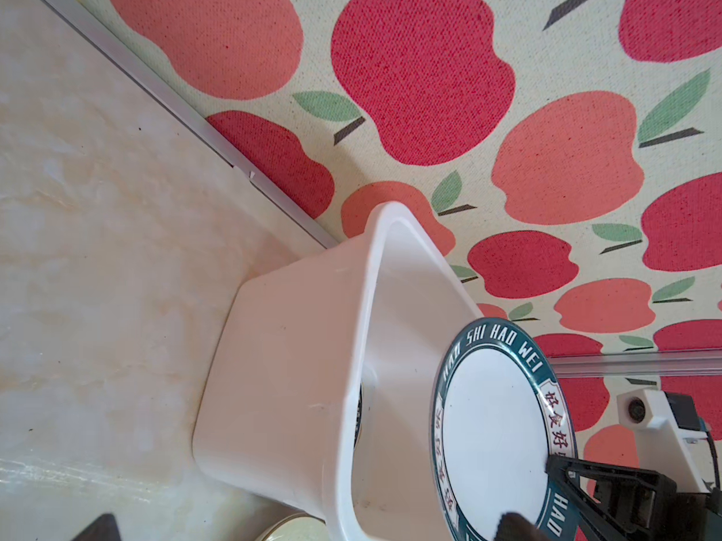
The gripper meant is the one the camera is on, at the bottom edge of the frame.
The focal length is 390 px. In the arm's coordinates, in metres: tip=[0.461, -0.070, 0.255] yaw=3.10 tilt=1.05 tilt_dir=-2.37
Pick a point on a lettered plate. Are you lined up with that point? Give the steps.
Lettered plate: at (500, 422)
Spot straight below the gripper: (23, 454)
Gap right in the image ~ 0.223 m
Gap up in the image ~ 0.015 m
Image right, in the arm's axes = (cos(yaw), sin(yaw)) = (cos(3.10), sin(3.10)) = (-0.999, 0.042)
Image up, in the arm's axes = (-sin(yaw), cos(yaw)) = (-0.042, -0.999)
Move = gap right * image right + gap up * image up = 0.223 * (-0.999, 0.042) + 0.015 * (-0.042, -0.999) = (-0.223, -0.006) m
Target = tip + move = (0.461, -0.070) + (-0.223, -0.006) = (0.238, -0.076) m
Length of the move = sqrt((-0.223)**2 + (-0.006)**2) = 0.223 m
Lined up (within 0.02 m)? 0.223 >= 0.02, so no
